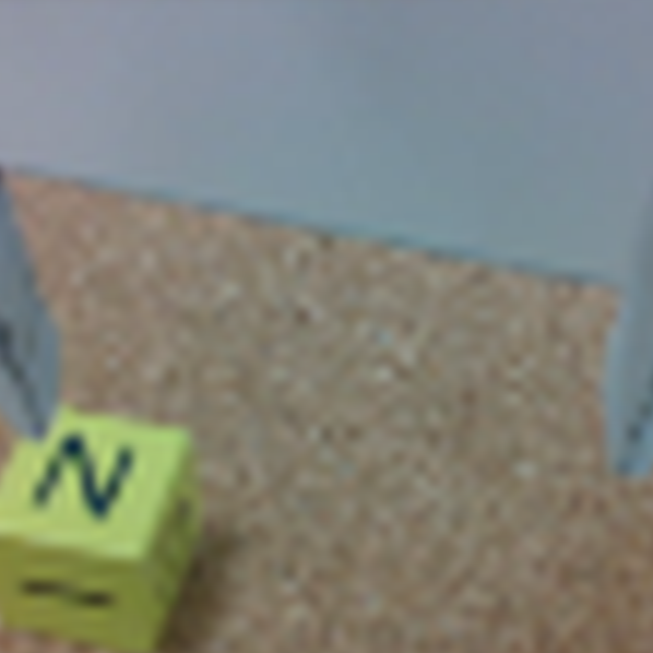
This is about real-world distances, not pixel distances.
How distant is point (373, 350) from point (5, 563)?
0.392 ft

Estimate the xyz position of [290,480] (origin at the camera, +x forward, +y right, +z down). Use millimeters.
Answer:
(299, -9, 37)

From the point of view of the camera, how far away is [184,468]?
0.862 ft

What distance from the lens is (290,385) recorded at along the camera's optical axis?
32.2 cm

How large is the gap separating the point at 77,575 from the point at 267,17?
0.847 ft

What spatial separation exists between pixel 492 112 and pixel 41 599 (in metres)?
0.230

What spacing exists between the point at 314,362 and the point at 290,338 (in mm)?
11

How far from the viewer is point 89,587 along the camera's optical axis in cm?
24.9

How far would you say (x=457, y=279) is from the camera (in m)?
0.353

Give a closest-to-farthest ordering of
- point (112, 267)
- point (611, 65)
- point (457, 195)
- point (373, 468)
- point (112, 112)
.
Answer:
point (373, 468) → point (112, 267) → point (457, 195) → point (112, 112) → point (611, 65)

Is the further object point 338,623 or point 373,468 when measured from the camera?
point 373,468

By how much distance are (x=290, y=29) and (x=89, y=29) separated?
0.069 meters

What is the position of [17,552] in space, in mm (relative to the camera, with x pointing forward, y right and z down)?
(246, -61, 45)

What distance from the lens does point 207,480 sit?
29.8 cm

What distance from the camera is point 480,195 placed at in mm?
379

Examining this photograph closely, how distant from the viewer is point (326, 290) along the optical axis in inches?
13.70

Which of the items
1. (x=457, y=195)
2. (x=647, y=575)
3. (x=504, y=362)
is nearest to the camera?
(x=647, y=575)

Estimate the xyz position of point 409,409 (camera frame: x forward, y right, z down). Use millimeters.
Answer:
(316, 21, 21)

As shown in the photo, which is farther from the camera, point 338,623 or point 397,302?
point 397,302

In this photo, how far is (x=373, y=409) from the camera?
31.6 cm

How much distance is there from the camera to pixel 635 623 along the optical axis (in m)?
0.272

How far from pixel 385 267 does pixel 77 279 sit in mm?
86

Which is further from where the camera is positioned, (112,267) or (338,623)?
(112,267)
